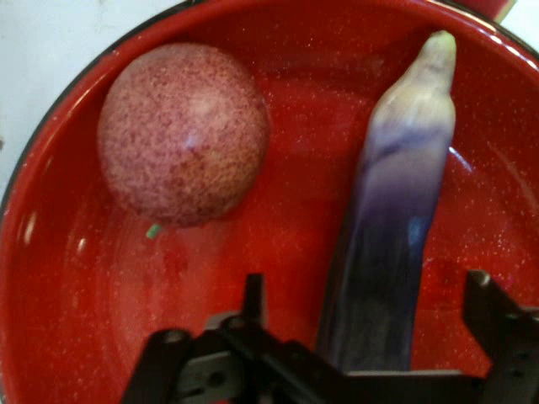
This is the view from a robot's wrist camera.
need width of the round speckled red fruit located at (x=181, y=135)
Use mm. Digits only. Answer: 58
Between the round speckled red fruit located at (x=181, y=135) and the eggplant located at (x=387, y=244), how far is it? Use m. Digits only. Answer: 0.083
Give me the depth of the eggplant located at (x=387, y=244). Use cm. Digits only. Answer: 18.4
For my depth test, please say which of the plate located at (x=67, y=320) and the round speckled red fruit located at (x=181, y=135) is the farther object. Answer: plate
